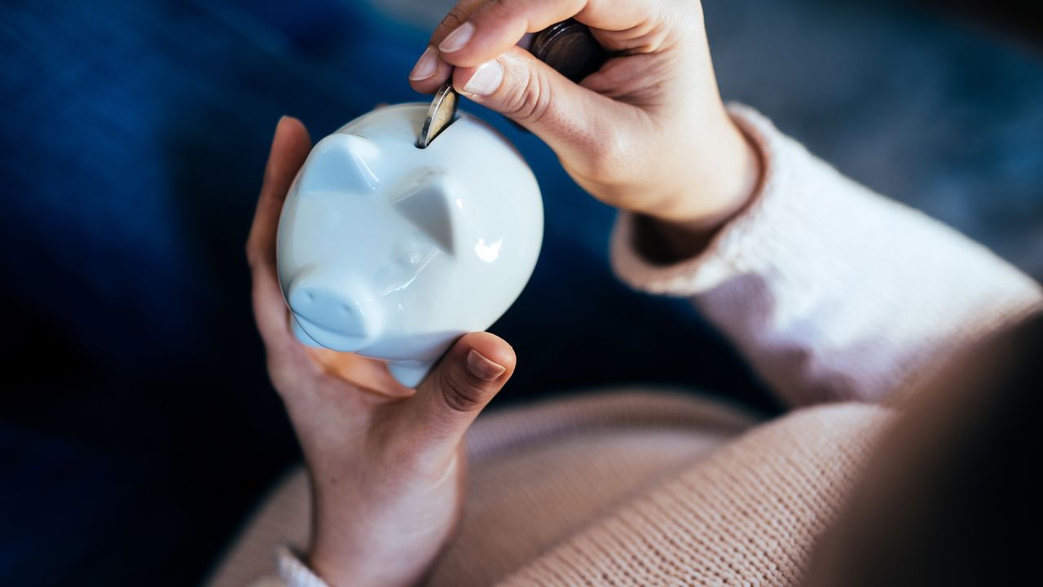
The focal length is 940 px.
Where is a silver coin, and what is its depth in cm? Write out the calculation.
Location: (439, 114)
Edges: (421, 147), (451, 81)
Apparent size = sqrt((451 - 421)^2 + (147 - 81)^2) = 72 px
Physical size ≈ 2.2 cm
Distance = focal length * physical size / apparent size = 940 * 2.2 / 72 = 28.7 cm
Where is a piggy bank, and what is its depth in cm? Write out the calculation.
Location: (406, 237)
Edges: (293, 323), (518, 153)
Apparent size = sqrt((518 - 293)^2 + (323 - 153)^2) = 282 px
Physical size ≈ 8.0 cm
Distance = focal length * physical size / apparent size = 940 * 8.0 / 282 = 26.7 cm
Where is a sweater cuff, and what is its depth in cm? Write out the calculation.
Location: (728, 238)
Edges: (643, 290), (795, 144)
Apparent size = sqrt((795 - 643)^2 + (290 - 144)^2) = 211 px
Physical size ≈ 8.4 cm
Distance = focal length * physical size / apparent size = 940 * 8.4 / 211 = 37.4 cm
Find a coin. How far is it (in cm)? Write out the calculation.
Location: (569, 49)
Edges: (535, 37), (604, 62)
Apparent size = sqrt((604 - 535)^2 + (62 - 37)^2) = 73 px
Physical size ≈ 2.5 cm
Distance = focal length * physical size / apparent size = 940 * 2.5 / 73 = 32.2 cm
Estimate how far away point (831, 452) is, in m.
0.328
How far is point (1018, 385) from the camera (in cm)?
21.9
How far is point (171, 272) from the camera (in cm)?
43.5
